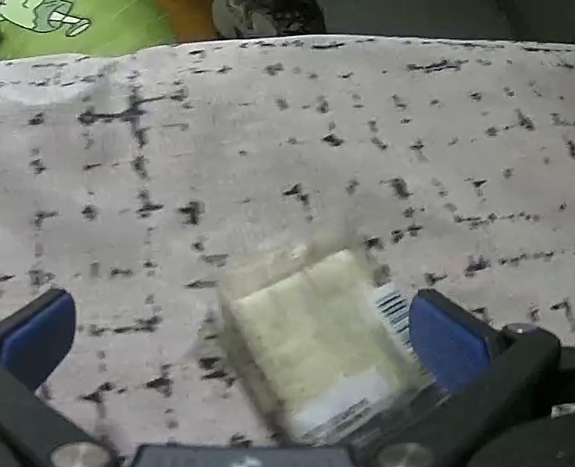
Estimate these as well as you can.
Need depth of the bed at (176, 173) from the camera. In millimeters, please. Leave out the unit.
209

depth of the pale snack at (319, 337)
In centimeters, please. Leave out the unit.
16.6

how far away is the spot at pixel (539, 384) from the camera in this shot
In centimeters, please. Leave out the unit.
8.4

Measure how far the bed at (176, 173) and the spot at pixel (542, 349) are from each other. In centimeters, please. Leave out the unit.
15.4

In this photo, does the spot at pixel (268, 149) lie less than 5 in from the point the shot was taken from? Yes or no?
no

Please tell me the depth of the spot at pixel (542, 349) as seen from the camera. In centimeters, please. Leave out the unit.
9.1

